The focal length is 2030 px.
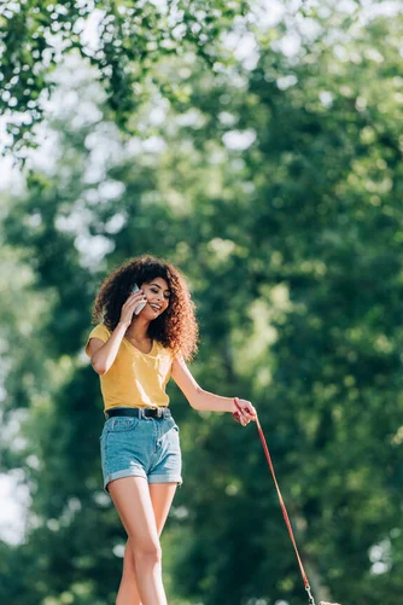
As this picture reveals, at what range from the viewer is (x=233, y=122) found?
38113 millimetres

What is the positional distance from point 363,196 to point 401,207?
88cm

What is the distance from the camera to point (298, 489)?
38831 millimetres

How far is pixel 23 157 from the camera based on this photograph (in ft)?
62.6

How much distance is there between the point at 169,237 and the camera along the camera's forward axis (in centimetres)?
4126

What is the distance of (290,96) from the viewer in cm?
3557

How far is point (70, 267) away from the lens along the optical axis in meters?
42.8

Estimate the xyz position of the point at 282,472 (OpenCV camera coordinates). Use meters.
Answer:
(1.58, 3.30, 39.35)

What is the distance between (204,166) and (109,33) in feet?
83.0

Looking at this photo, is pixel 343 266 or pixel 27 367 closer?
pixel 343 266

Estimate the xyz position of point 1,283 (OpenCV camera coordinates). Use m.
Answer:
(-6.13, -0.59, 62.34)

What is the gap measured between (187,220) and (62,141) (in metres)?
4.44

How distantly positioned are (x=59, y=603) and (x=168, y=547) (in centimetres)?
564

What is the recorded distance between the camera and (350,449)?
38.1 m

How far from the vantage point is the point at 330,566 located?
39.9 metres

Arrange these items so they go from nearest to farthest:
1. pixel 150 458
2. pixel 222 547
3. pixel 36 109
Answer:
pixel 150 458, pixel 36 109, pixel 222 547

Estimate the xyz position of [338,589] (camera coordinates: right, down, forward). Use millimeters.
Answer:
(2686, 5632, 39792)

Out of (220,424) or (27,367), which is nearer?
(220,424)

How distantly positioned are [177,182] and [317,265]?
289 inches

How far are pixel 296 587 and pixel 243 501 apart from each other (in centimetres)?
207

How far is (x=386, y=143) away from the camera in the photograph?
35.2 meters

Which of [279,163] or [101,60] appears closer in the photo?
[101,60]

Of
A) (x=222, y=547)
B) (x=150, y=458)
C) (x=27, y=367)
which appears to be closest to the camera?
(x=150, y=458)
